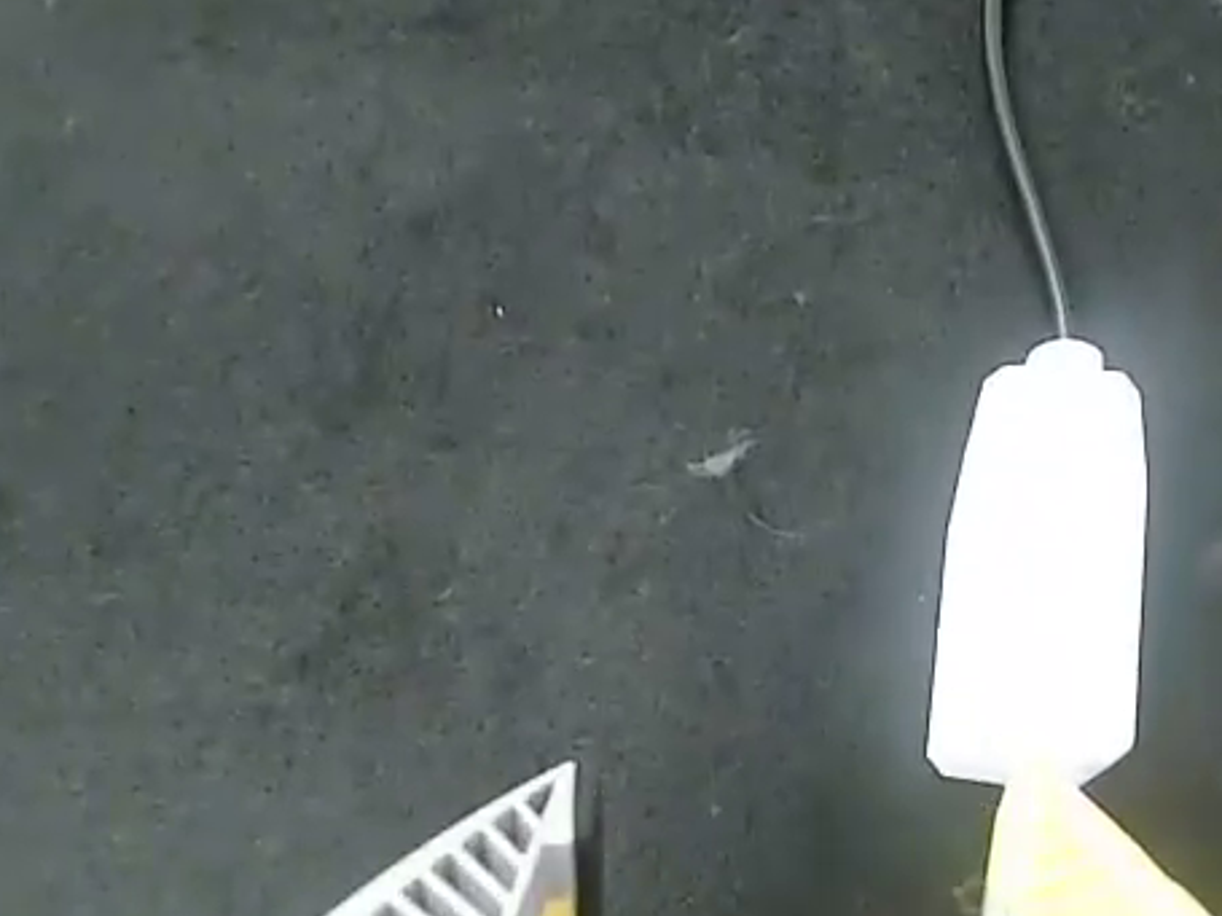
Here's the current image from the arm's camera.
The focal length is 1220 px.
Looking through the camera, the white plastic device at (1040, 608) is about 5.5 inches away.
